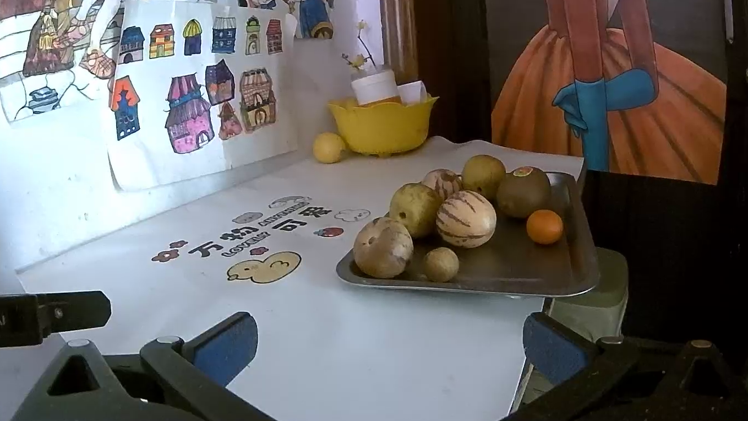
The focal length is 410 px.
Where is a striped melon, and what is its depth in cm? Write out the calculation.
Position in the image: (466, 219)
Edges: (436, 214), (496, 225)
Size in pixels = √((496 − 436)² + (225 − 214)²) = 61 px
Physical size ≈ 5.3 cm
Depth = focal length × physical size / size in pixels = 410 × 5.3 / 61 = 35.6 cm
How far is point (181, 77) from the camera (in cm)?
50.6
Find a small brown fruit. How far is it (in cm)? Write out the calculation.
Position in the image: (441, 264)
Edges: (424, 265), (459, 265)
Size in pixels = 459 − 424 = 35 px
Physical size ≈ 2.6 cm
Depth = focal length × physical size / size in pixels = 410 × 2.6 / 35 = 30.5 cm
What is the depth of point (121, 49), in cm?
40.9
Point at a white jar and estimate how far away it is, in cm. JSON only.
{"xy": [374, 88], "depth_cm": 72.3}
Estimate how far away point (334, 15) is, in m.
0.79
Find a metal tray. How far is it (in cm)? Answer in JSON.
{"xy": [561, 271], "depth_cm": 30.3}
